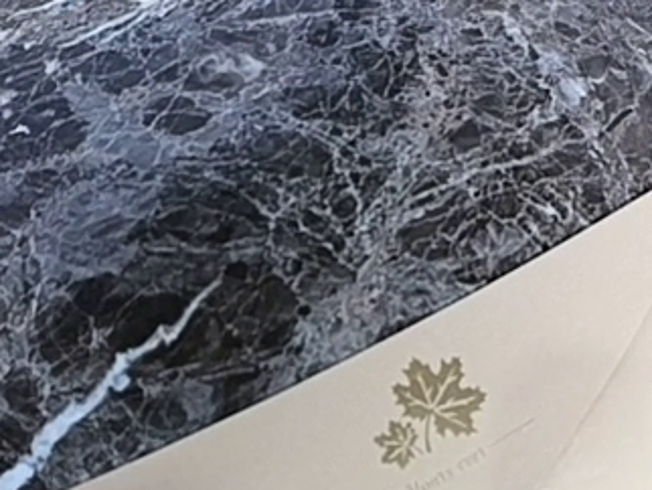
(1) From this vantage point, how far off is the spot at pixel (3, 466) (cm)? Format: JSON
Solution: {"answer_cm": 15.3}
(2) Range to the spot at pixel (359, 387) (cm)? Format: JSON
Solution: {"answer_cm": 17.3}
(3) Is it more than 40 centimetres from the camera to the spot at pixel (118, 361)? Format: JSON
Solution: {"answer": false}
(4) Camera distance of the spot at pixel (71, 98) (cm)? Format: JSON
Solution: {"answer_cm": 20.0}
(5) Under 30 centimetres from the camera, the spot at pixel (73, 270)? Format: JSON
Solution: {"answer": true}
